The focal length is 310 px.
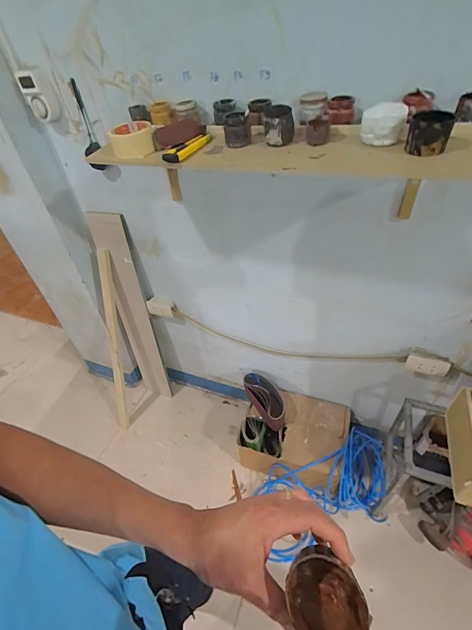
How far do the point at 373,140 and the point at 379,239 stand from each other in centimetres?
32.8

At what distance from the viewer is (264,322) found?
1232 mm

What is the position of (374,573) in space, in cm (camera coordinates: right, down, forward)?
(50.2, 93.8, 113.7)

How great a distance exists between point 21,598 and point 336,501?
4.248 ft

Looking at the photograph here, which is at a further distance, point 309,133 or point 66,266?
point 66,266

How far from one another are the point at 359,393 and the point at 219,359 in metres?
0.629

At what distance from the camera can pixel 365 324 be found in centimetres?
105.4

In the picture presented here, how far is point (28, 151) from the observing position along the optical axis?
1.073 metres

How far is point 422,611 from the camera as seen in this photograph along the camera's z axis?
1042 millimetres

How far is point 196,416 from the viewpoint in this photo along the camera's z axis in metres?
1.631

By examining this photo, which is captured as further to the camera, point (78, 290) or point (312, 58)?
point (78, 290)

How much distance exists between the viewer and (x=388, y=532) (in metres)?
1.210

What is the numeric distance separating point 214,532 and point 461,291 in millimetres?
904

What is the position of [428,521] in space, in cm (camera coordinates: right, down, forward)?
(73.3, 78.4, 119.3)

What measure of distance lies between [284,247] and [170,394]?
1.138 metres

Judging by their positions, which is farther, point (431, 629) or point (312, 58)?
point (431, 629)

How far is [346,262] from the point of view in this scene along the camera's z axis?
933 millimetres

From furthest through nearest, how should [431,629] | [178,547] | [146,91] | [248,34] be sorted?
[431,629]
[146,91]
[248,34]
[178,547]

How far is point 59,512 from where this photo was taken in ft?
1.057

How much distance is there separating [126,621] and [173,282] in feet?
3.572

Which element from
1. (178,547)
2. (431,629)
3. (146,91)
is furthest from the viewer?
(431,629)

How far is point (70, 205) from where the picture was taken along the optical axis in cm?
116.7

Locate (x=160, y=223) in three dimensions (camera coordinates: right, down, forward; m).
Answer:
(-0.267, -0.322, 1.109)
